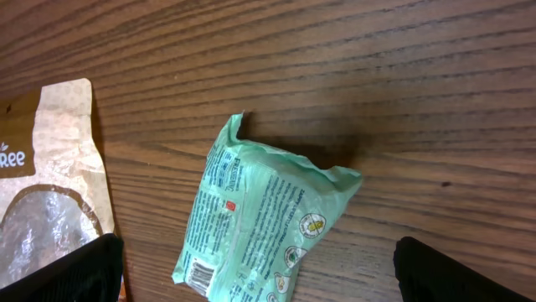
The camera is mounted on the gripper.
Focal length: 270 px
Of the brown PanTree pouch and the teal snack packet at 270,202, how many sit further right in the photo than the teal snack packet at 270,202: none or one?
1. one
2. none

2

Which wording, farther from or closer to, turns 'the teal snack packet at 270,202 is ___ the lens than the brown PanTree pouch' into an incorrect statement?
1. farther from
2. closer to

1

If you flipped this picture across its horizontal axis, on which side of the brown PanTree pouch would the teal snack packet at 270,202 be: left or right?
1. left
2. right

2

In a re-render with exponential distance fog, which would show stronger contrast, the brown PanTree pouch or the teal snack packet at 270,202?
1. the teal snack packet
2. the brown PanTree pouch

1

